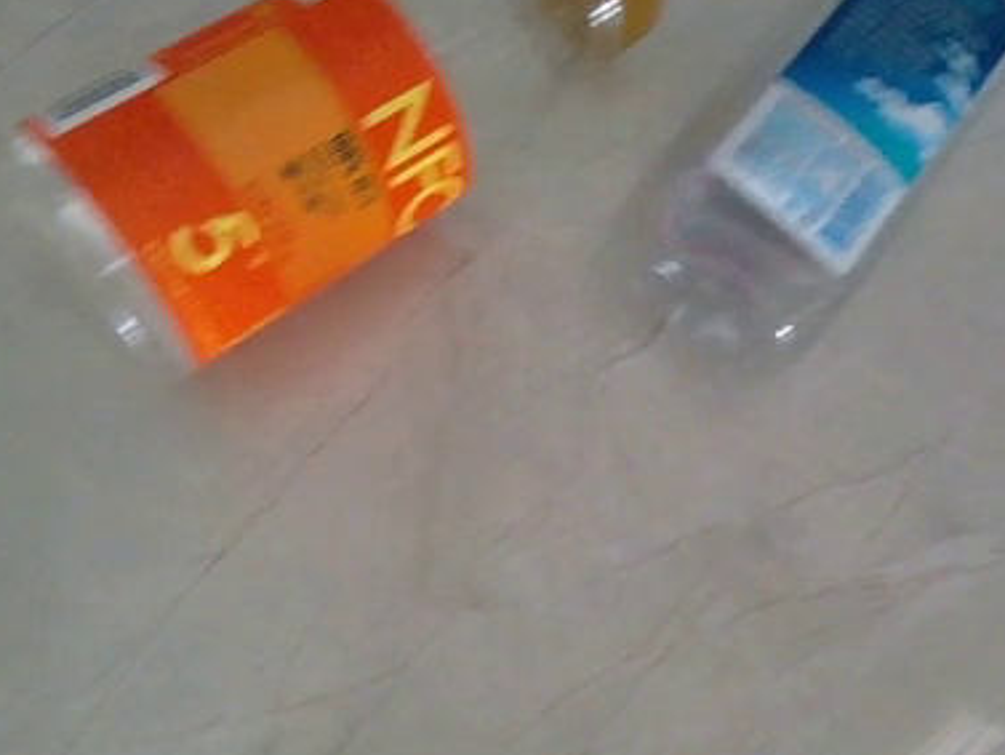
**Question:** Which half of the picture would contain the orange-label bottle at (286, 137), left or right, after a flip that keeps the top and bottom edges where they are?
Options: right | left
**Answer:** right

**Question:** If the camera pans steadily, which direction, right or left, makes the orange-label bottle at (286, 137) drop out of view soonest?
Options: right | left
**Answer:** right

